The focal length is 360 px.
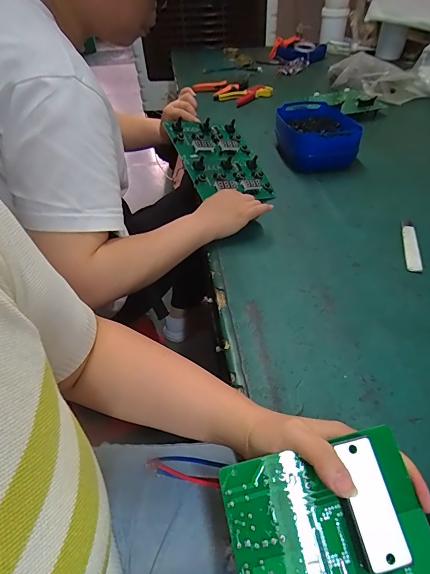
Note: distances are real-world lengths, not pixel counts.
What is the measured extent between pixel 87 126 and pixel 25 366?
13.39 inches

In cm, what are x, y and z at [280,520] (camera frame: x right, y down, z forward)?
(4.8, 16.9, 26.3)

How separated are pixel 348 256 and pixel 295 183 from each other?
24.9 centimetres

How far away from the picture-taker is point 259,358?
17.23 inches

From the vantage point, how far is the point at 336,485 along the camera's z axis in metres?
0.25

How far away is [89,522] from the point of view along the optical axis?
20.4cm

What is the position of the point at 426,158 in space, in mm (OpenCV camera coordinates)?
(497, -301, 835)

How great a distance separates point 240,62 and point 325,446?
152.7 cm

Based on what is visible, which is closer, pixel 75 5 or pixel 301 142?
pixel 75 5

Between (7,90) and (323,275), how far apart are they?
17.98 inches

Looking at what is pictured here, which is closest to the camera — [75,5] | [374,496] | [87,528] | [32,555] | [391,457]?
[32,555]

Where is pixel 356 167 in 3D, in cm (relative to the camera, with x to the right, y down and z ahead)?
(31.3, -26.4, 79.2)

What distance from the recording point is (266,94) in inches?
45.70

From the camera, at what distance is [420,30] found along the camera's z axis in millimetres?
1271

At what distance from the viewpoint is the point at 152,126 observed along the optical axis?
2.627 feet

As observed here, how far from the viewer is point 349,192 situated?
0.72 meters

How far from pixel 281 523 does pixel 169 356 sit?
0.18 metres

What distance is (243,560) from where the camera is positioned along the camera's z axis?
25.2cm

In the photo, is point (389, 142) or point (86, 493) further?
point (389, 142)

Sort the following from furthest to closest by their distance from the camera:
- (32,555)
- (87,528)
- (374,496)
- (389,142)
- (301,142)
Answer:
(389,142) → (301,142) → (374,496) → (87,528) → (32,555)

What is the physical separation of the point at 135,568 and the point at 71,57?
0.57 m

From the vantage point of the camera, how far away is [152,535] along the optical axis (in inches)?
15.03

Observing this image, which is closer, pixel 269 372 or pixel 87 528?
pixel 87 528
